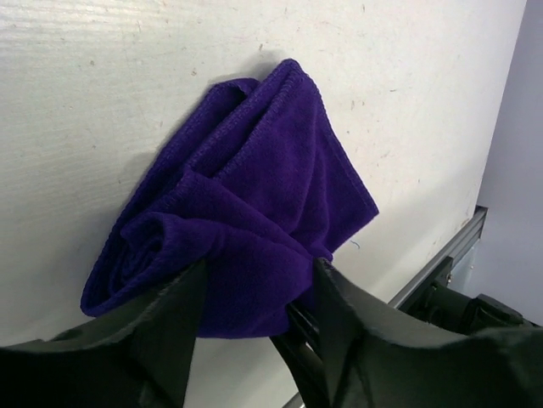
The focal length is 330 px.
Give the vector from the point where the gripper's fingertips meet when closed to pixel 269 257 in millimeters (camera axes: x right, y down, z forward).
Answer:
(4, 0, 15)

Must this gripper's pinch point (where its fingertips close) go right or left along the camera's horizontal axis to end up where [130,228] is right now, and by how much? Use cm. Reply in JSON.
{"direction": "left", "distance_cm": 5.3}

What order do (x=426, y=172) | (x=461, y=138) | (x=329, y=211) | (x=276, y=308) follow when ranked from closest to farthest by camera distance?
(x=276, y=308), (x=329, y=211), (x=426, y=172), (x=461, y=138)

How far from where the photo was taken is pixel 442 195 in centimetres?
47.4

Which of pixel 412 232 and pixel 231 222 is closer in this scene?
pixel 231 222

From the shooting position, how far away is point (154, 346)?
0.280 feet

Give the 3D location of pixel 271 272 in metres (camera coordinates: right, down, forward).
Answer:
(-0.003, 0.032, 0.164)

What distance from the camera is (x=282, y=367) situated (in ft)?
0.958

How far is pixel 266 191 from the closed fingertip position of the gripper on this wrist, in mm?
46

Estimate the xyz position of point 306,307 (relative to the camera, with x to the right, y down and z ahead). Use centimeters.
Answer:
(1.8, 6.0, 19.9)

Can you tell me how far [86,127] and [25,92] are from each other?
0.022 m

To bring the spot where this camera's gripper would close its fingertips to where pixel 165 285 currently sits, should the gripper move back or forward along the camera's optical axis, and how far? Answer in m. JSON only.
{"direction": "back", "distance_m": 0.040}

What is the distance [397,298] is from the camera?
0.459 m

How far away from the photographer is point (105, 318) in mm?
84

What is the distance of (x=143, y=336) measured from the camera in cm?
7.8

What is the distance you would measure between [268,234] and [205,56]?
3.61 inches

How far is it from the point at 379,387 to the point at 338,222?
6.96 inches

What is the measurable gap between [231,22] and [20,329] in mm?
164

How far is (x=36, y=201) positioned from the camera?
0.125m

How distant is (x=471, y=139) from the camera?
19.65 inches

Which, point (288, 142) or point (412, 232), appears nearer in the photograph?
point (288, 142)

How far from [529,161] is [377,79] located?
53.0cm

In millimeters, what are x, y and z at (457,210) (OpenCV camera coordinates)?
(308, 6, 559)

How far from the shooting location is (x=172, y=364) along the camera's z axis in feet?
0.329

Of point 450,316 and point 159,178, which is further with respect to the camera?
point 450,316

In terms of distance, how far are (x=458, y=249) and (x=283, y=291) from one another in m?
0.565

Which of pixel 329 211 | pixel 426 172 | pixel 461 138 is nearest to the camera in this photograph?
pixel 329 211
